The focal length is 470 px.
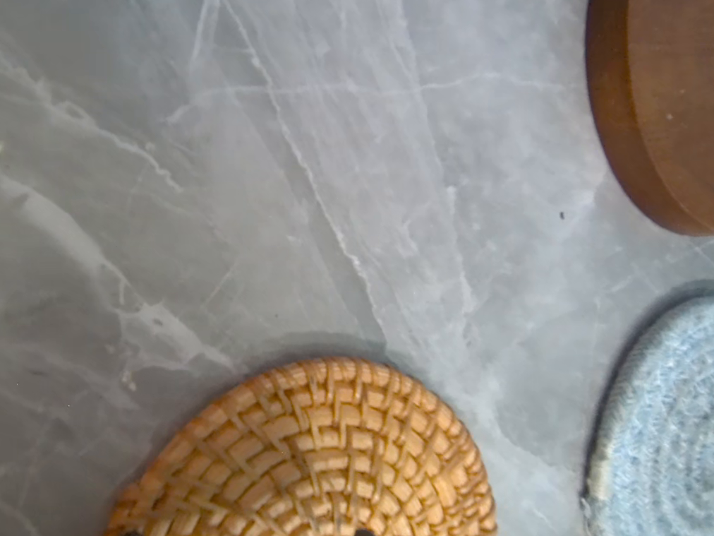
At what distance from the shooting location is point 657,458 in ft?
0.577

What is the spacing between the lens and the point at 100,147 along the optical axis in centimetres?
8.8

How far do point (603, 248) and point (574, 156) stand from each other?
29mm

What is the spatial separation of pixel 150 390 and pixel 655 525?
17.0cm

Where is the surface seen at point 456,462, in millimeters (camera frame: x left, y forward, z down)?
(-24, 129, 47)

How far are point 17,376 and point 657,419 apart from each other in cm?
18.6

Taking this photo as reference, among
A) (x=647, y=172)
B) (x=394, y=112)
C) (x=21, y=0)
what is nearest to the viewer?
(x=21, y=0)

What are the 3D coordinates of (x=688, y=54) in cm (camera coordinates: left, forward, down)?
(-9.5, 17.1, -5.9)

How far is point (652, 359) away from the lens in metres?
0.172

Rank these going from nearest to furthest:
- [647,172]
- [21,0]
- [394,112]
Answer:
[21,0]
[394,112]
[647,172]

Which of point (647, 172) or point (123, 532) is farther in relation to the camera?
point (647, 172)

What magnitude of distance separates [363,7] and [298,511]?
0.113m

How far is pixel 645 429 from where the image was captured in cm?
17.2

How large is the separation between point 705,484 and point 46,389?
8.28 inches

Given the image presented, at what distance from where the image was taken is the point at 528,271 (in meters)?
0.150

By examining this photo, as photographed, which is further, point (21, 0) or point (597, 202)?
point (597, 202)

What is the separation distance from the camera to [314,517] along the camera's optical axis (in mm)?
110

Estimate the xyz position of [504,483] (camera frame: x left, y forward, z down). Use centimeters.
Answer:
(-4.1, 14.9, 5.9)

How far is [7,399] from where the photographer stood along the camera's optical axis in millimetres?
79

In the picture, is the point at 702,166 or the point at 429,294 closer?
the point at 429,294

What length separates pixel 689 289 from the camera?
0.629 feet

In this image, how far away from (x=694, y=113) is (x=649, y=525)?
12.1 centimetres

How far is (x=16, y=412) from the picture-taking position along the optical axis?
8.0cm
